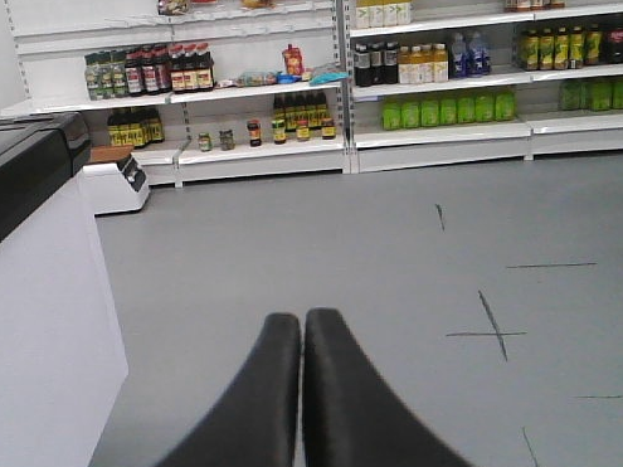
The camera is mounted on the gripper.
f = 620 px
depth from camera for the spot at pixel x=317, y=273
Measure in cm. 221.8 centimetres
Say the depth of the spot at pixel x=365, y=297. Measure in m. 2.037 metres
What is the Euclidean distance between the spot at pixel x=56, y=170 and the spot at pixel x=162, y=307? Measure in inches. 48.0 inches
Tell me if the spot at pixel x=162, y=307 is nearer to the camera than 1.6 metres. no
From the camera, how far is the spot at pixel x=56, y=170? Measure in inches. 36.1 inches
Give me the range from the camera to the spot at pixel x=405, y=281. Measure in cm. 211.5 centimetres
